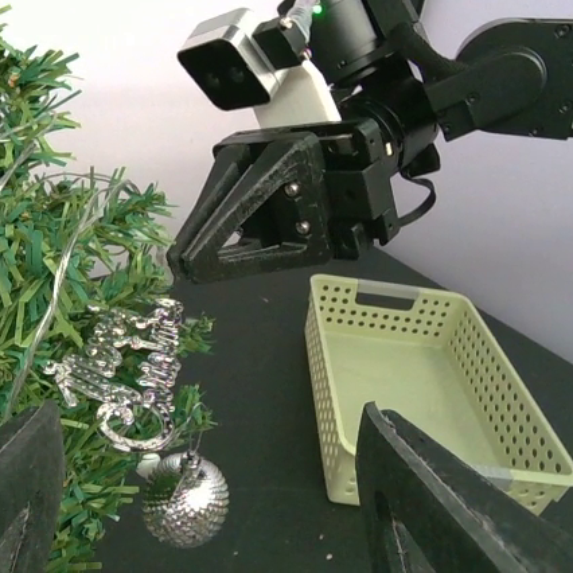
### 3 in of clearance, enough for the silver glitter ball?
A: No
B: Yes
B

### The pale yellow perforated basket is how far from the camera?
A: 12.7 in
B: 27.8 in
B

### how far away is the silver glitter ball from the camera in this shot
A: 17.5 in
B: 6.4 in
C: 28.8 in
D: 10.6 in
D

